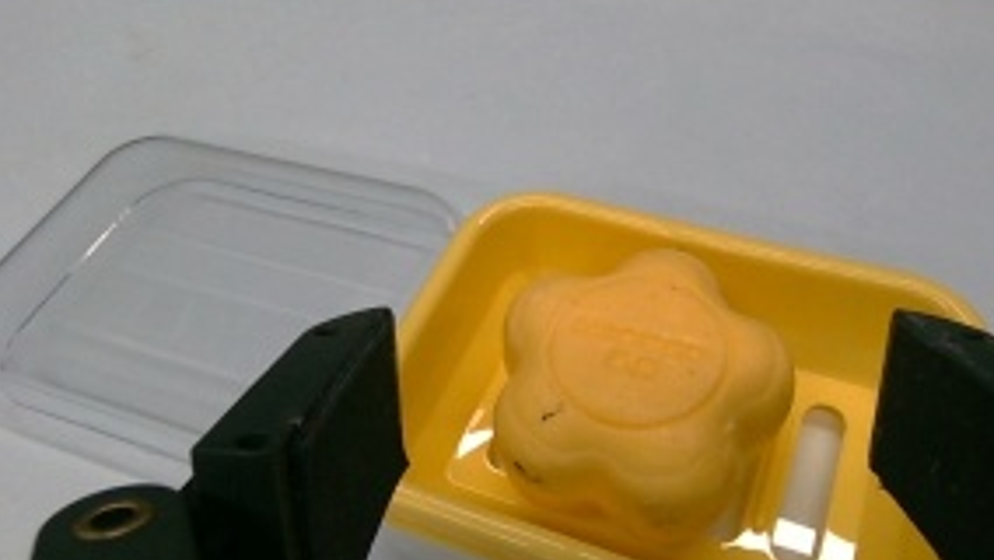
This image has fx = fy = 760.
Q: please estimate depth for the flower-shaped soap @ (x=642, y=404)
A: 0.149 metres
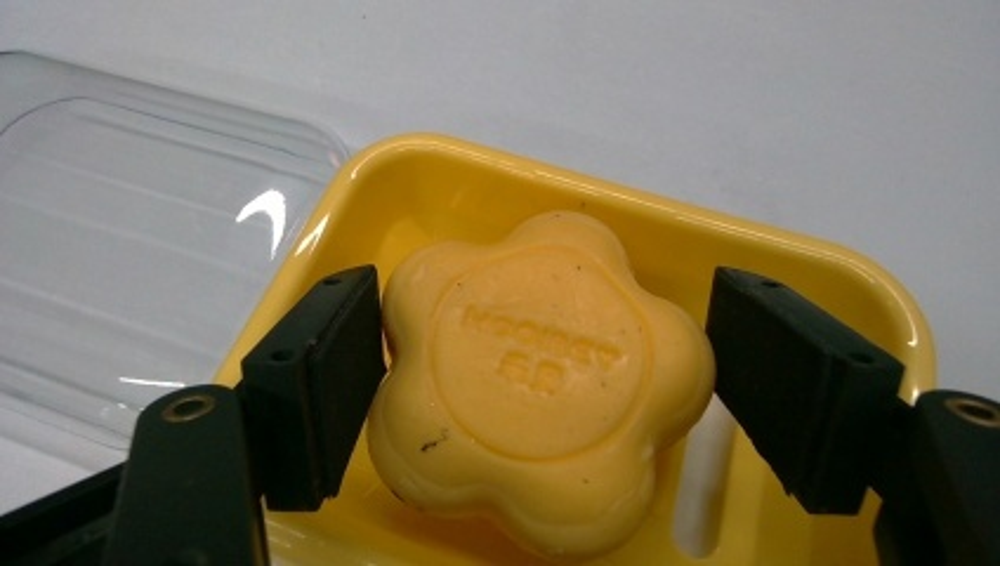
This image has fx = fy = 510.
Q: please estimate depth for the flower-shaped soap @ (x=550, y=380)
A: 0.085 metres
